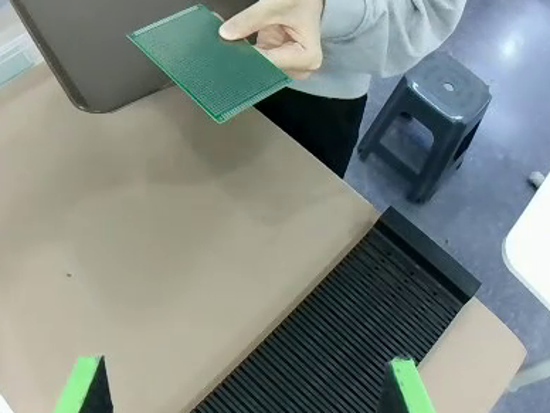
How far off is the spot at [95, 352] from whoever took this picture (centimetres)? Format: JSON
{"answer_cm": 64.3}

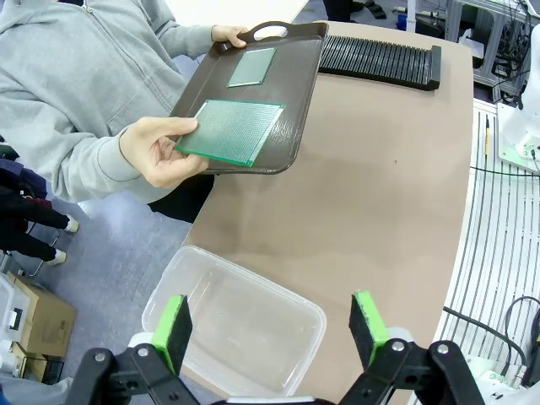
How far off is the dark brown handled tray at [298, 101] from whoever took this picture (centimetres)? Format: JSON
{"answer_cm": 49.2}

